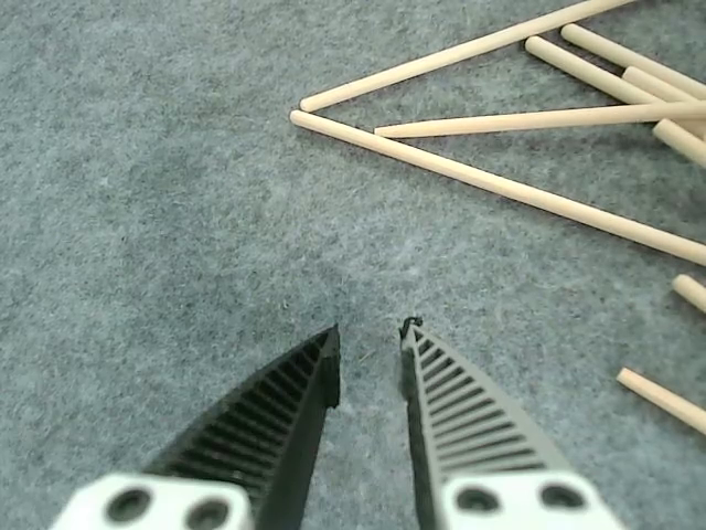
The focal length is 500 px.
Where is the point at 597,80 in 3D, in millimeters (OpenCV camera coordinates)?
(84, -63, 172)

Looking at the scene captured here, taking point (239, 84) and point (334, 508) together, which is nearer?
point (334, 508)

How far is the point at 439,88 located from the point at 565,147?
51 millimetres

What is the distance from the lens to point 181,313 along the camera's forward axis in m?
0.187

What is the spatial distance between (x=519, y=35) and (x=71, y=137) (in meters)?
0.195

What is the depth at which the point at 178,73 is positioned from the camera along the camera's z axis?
223mm

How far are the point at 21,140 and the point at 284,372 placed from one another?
20.1 centimetres

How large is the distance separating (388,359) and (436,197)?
0.060 metres

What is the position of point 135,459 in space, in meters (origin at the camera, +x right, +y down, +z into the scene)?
(-0.076, 0.068, 0.175)

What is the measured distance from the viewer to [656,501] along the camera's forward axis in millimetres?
137

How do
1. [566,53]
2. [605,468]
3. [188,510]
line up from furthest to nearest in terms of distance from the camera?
[566,53]
[605,468]
[188,510]

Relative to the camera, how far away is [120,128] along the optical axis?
0.221 meters

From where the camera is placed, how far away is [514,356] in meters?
0.156

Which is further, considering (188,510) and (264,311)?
(264,311)

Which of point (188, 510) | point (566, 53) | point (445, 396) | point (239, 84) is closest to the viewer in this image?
point (188, 510)

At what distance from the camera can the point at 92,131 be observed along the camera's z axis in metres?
0.224

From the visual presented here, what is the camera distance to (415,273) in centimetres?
17.1

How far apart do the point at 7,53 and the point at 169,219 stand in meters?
0.145

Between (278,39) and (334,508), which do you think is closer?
(334,508)

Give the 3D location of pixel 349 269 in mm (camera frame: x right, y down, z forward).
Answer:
(-1, 2, 177)

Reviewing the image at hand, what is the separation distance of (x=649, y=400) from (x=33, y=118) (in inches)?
10.79

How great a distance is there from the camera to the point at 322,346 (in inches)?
5.05

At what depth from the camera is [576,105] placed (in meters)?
0.176
